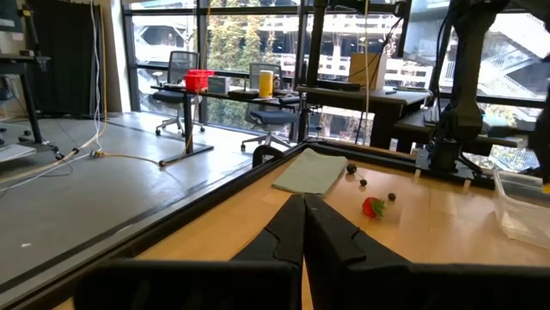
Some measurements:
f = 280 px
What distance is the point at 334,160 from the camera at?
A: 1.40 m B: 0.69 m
B
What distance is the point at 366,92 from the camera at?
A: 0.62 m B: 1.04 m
B
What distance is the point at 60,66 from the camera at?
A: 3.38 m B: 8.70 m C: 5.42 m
A
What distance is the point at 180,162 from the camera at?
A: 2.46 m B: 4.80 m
A
